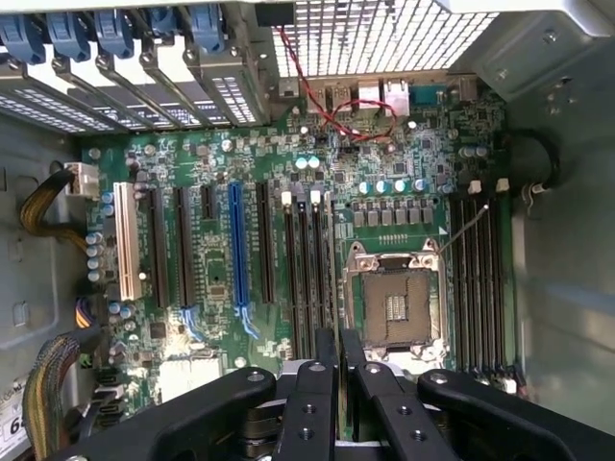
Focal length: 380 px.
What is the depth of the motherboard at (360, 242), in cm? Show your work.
Actual size: about 32.1 cm
Edges: (89, 279), (509, 222)
Size in pixels = sqrt((509 - 89)^2 + (279 - 222)^2) = 424 px
Depth = focal length * actual size / size in pixels = 380 * 32.1 / 424 = 28.8 cm
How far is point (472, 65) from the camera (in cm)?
23.6
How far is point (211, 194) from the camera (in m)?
0.279
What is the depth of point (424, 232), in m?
0.289
